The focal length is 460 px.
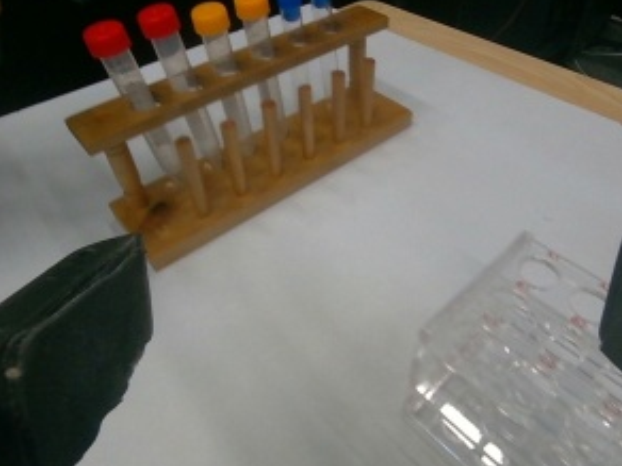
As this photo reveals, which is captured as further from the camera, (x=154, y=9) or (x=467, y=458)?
(x=154, y=9)

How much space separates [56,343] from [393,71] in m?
0.454

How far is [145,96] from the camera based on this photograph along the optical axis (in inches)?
10.76

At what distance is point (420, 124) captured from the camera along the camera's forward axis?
396mm

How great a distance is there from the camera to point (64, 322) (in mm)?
64

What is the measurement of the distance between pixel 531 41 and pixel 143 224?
1.554 m

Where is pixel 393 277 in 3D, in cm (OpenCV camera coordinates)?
(5.1, 2.8, 28.6)

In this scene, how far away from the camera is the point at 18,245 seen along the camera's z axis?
324 mm

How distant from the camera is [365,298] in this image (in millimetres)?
277

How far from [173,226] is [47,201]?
0.121m

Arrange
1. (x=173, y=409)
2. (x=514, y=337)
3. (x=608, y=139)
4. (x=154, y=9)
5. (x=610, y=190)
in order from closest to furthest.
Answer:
(x=514, y=337)
(x=173, y=409)
(x=154, y=9)
(x=610, y=190)
(x=608, y=139)

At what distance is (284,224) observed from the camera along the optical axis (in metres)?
0.324

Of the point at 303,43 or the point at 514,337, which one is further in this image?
the point at 303,43

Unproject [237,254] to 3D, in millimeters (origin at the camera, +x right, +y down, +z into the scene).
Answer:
(-48, 14, 307)

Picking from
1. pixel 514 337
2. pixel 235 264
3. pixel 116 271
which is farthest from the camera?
pixel 235 264

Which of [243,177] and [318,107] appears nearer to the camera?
[243,177]

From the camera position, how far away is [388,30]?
576 millimetres

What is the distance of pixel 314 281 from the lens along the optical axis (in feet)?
0.943

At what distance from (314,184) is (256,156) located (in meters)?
0.048

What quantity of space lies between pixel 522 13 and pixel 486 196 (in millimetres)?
1353

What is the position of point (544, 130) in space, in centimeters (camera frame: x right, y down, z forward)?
(19.6, -8.6, 38.0)

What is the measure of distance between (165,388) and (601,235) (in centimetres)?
28.5

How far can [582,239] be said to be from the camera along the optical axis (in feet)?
0.972
